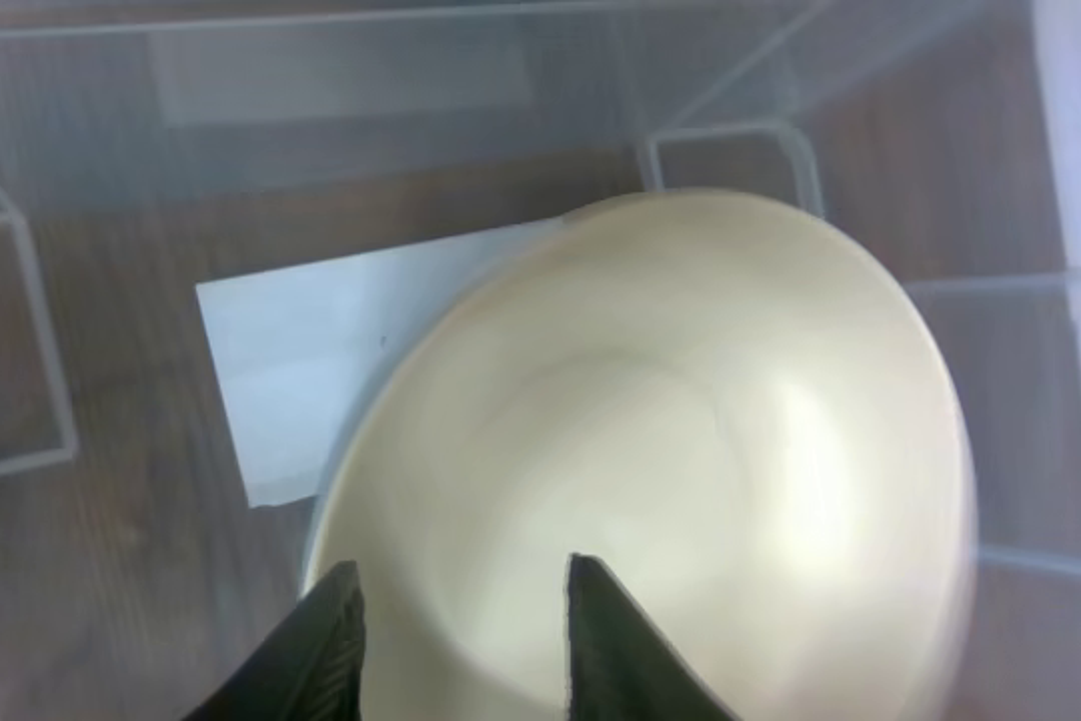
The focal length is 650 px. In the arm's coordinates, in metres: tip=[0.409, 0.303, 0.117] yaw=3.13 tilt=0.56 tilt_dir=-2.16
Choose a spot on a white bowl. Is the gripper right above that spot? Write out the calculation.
White bowl: at (667, 409)
Going straight down, the gripper lands at: (357, 507)
Offset right in the image ≈ 0.109 m
Offset up in the image ≈ 0.022 m
Image right, in the arm's axes = (cos(yaw), sin(yaw)) = (cos(3.13), sin(3.13)) = (-1.000, 0.012)
Image up, in the arm's axes = (-sin(yaw), cos(yaw)) = (-0.012, -1.000)
Move = offset right × image right + offset up × image up = 0.109 × (-1.000, 0.012) + 0.022 × (-0.012, -1.000) = (-0.109, -0.021) m
New position = tip + move = (0.409, 0.303) + (-0.109, -0.021) = (0.300, 0.282) m
Length of the move = √((-0.109)² + (-0.021)²) = 0.111 m
Lined up (within 0.02 m)? 0.111 ≥ 0.02, so no
